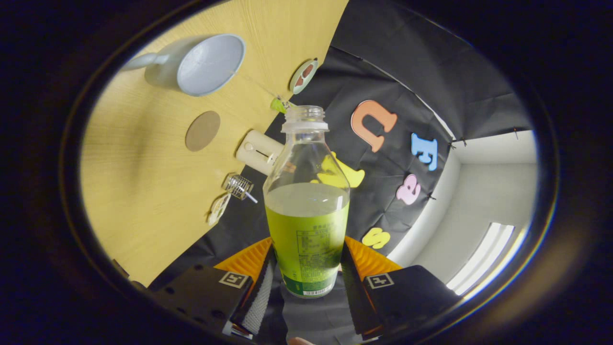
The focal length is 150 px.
In this photo, of the round brown coaster at (203, 130) and the spot at (313, 273), the more distant one is the round brown coaster at (203, 130).
The camera sees the spot at (273, 216) at a depth of 9.9 centimetres.
The camera is separated from the small round dish at (304, 75) by 60.6 centimetres.
